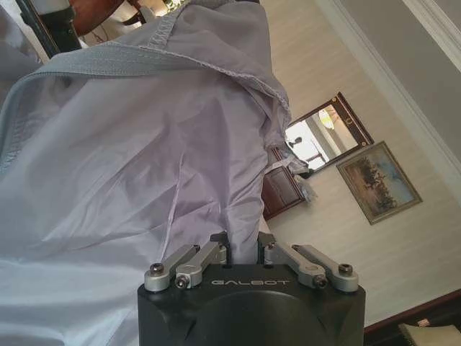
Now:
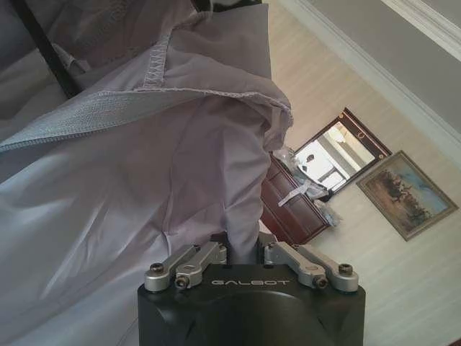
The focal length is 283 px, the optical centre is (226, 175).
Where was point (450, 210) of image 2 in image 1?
[415, 202]
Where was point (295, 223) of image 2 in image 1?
[273, 194]
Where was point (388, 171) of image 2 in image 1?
[367, 159]
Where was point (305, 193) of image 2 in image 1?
[287, 167]
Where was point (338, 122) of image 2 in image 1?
[330, 105]
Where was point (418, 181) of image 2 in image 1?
[392, 171]
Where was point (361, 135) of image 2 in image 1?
[350, 121]
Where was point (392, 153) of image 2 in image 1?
[374, 142]
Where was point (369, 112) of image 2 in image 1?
[360, 100]
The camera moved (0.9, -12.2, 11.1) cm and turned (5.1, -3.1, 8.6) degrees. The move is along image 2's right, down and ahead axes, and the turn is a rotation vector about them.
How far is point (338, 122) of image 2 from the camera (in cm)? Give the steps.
Same point in image 1: (330, 105)
Lens distortion: small
Corrected for the turn = (330, 105) rotated by (-5.1, 3.1, -8.6) degrees = (335, 114)
Parallax in y = 114 - 122 = -8 px, too small to triangulate
Depth: about 342.0 cm
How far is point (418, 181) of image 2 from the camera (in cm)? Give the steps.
Same point in image 1: (392, 171)
Lens distortion: small
Corrected for the turn = (392, 171) rotated by (-5.1, 3.1, -8.6) degrees = (412, 170)
Parallax in y = 170 - 181 = -11 px
Pixels from centre = 170 - 175 = -5 px
Depth = (focal length * move down - pixels from centre * move ahead) / parallax = (283 * (-12.2) - (-5) * 11.1) / (-11) = (-3452.6 - (-55.5)) / (-11) = -3397.1 / (-11) = 308.8 cm
